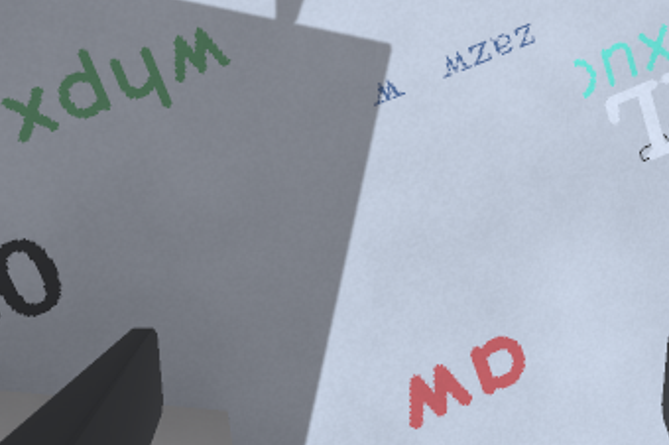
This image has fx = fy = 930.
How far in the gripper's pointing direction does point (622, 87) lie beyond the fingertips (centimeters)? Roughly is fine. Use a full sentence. Ignoring sideways offset, point (622, 87) is ahead of the fingertips along the gripper's axis by 6 cm.
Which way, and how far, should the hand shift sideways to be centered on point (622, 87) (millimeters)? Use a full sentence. Seen from the wrist camera, point (622, 87) is offset from the fingertips by 40 mm to the right.
